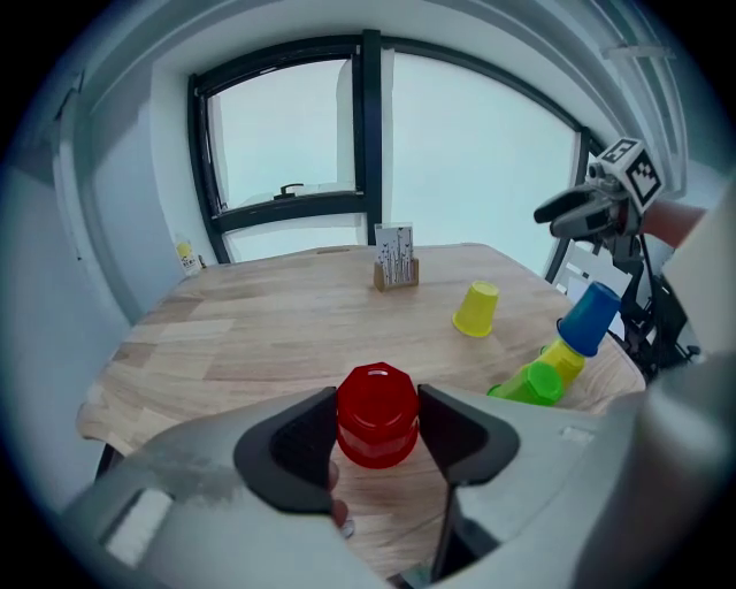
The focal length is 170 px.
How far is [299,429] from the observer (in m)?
0.06

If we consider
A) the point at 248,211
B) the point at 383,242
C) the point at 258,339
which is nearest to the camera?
the point at 258,339

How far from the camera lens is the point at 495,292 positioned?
243mm

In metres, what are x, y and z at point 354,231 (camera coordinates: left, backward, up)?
(0.097, -0.912, 0.370)

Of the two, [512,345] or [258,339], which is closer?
[512,345]

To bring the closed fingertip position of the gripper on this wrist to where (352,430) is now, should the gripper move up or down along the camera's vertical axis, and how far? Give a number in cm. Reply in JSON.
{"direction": "down", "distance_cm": 3.0}

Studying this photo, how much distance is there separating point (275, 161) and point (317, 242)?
19.39 inches

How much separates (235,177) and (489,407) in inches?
48.57

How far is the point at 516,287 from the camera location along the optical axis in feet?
1.31

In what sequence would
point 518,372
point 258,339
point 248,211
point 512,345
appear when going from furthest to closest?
point 248,211 > point 258,339 > point 512,345 > point 518,372

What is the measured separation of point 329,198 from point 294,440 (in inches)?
36.42

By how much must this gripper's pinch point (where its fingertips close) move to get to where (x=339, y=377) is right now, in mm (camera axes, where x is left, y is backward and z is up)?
(52, -112, -54)

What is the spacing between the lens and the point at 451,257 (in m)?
0.56

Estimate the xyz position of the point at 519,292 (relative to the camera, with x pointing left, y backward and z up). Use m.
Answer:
(-0.384, -0.376, 0.017)

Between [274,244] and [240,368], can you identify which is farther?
[274,244]

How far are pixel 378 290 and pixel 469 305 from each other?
0.20m

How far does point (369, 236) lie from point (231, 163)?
870 millimetres

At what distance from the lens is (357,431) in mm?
93

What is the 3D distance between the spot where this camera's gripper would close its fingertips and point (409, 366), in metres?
0.14

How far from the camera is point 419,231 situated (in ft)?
3.21

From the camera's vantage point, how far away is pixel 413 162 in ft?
2.47

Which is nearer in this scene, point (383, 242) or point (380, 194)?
point (383, 242)

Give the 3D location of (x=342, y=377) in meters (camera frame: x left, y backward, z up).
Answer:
(0.041, -0.222, -0.107)

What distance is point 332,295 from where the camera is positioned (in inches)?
15.19

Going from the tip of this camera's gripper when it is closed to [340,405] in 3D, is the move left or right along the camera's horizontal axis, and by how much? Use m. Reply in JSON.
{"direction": "left", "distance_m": 0.029}

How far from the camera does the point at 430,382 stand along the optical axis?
0.21 meters

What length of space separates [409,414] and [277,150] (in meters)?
1.11
